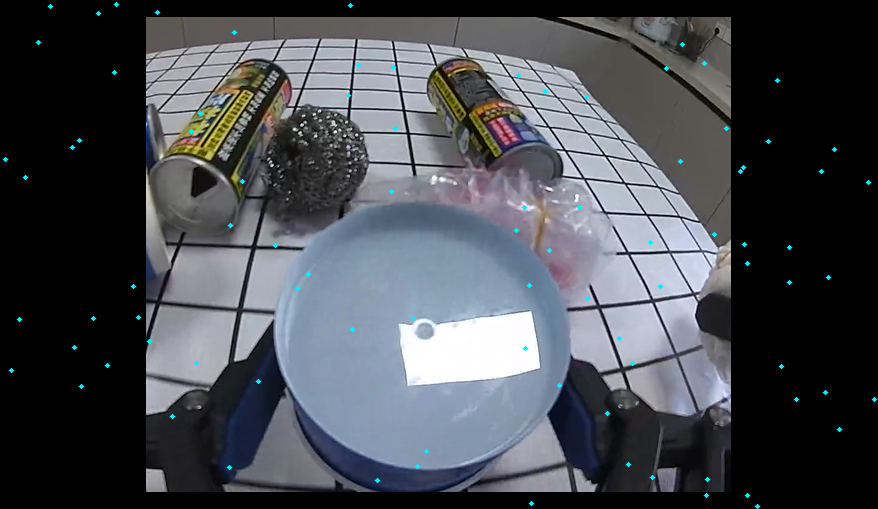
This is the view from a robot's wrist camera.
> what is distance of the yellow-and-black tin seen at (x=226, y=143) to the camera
Approximately 16.3 centimeters
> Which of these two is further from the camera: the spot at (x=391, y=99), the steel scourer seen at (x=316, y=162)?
The spot at (x=391, y=99)
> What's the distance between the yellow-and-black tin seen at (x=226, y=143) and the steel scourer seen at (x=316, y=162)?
Approximately 5.1 centimeters
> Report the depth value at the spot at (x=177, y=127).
Approximately 23.8 centimeters
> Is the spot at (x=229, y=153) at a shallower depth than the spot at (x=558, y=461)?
Nope
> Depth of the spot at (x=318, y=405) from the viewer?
Approximately 7.3 centimeters
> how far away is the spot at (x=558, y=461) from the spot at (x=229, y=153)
Approximately 21.6 centimeters
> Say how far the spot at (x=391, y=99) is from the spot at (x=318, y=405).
Approximately 29.4 centimeters
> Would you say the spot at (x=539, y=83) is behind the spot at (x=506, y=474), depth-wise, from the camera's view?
Yep
